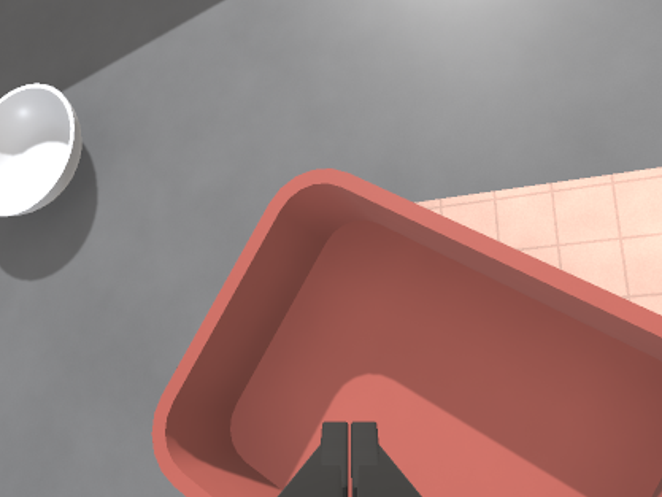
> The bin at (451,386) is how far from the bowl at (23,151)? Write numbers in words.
Thirty-one centimetres.
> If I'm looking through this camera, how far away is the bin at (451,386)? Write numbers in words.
Twenty-six centimetres.
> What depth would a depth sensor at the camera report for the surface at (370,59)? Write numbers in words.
Thirty-two centimetres.
